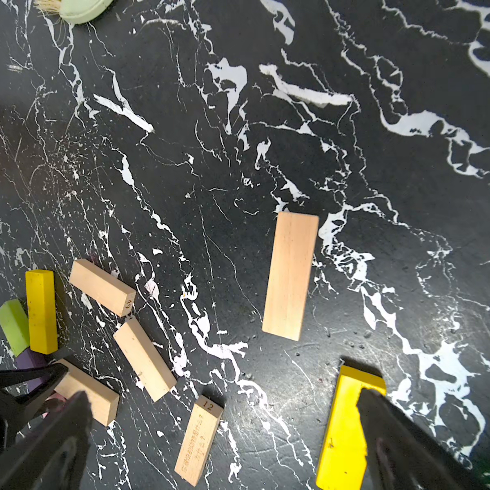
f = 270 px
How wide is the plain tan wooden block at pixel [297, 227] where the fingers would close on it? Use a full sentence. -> The breadth of the plain tan wooden block at pixel [297, 227] is about 2.9 cm.
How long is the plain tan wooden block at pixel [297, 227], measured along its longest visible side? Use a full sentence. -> Tip to tip, the plain tan wooden block at pixel [297, 227] measures about 8.9 cm.
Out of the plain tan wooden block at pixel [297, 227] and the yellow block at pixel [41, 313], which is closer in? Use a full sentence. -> Between the yellow block at pixel [41, 313] and the plain tan wooden block at pixel [297, 227], the nearer to the camera turns out to be the plain tan wooden block.
